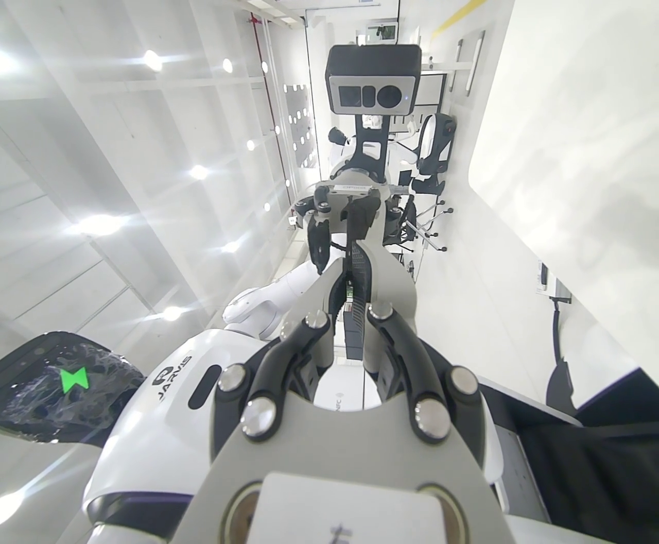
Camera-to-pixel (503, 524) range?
4 cm
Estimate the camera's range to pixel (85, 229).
359 cm
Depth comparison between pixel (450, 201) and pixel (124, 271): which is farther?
pixel (124, 271)
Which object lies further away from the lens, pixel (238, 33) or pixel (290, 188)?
pixel (290, 188)
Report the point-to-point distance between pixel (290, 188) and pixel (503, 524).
821 cm
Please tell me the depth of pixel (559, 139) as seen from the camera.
32 cm
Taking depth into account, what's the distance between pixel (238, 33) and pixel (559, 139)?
783 cm
